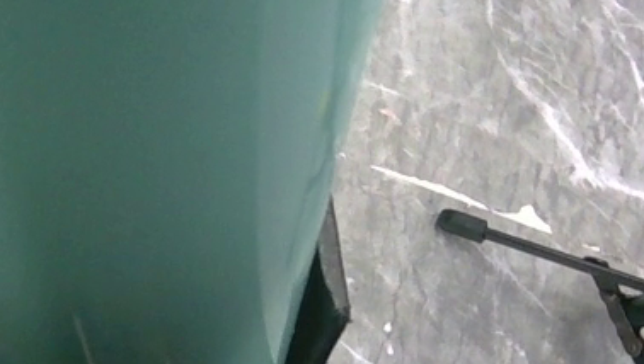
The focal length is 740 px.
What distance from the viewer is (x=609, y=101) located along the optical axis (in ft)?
1.33

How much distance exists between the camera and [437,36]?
0.37 meters

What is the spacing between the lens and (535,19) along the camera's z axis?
0.39 meters

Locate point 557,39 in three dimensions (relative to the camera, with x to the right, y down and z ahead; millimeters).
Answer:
(112, -68, 397)

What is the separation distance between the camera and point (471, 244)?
0.37 metres

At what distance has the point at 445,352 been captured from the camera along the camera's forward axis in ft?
1.19

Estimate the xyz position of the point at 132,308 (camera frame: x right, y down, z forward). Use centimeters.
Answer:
(-1.7, 1.1, 6.4)

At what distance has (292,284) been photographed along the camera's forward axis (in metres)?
0.07

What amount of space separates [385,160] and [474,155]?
46 mm

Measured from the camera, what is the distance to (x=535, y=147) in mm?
388

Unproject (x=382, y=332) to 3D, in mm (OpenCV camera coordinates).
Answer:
(27, 70, 349)

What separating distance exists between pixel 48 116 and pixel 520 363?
36.0cm

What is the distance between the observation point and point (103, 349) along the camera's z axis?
6.8 cm

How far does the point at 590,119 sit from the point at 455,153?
0.08 metres

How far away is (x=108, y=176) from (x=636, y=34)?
1.336ft

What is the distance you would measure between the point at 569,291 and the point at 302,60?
0.36 meters

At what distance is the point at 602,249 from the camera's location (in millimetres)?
400
